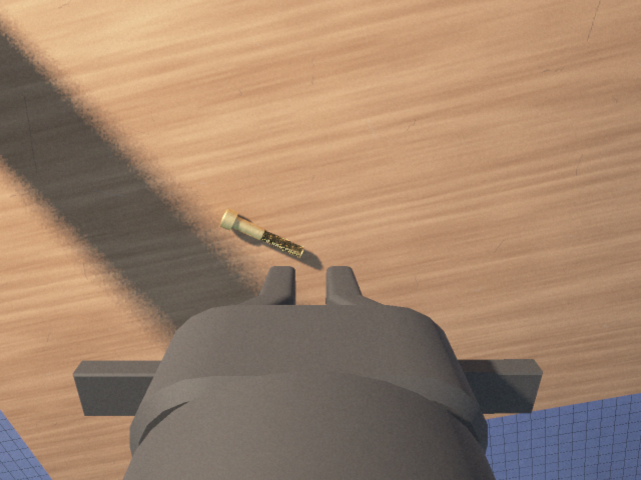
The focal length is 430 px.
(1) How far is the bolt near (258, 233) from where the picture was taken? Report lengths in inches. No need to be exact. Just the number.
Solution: 10
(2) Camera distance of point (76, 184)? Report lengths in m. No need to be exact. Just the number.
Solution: 0.26
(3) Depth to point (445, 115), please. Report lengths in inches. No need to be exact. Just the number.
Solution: 10
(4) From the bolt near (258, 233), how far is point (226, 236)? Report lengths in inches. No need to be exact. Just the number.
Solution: 1
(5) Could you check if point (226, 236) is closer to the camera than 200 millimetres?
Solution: no
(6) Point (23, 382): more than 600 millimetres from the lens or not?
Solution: no
